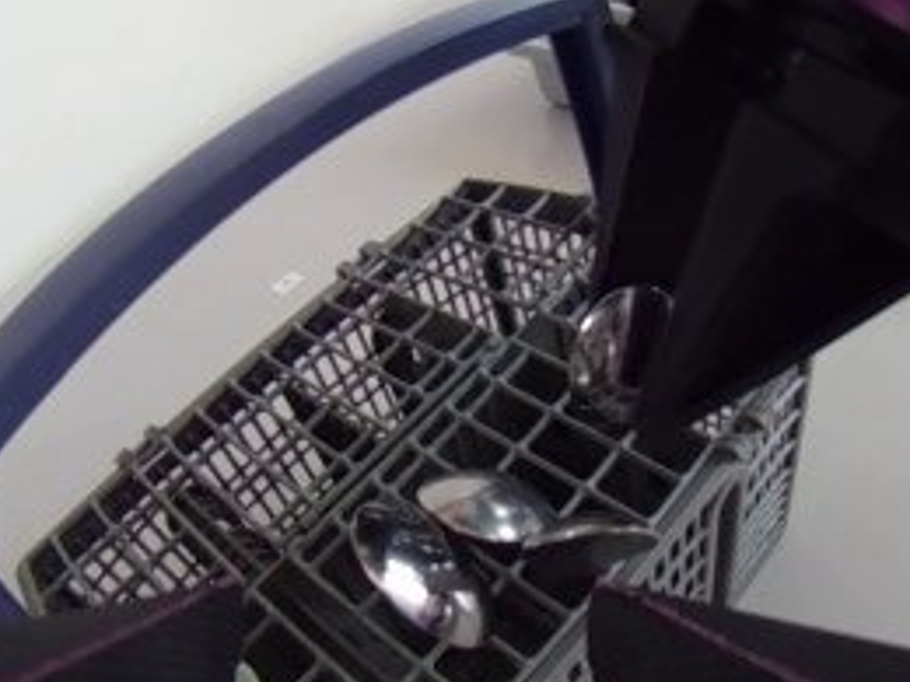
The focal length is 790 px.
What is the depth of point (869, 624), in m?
0.253
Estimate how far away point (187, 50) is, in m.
0.665
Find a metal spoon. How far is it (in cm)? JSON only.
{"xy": [407, 561], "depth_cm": 15.5}
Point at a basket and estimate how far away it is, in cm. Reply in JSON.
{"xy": [400, 389], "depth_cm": 23.1}
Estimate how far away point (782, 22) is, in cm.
12.4
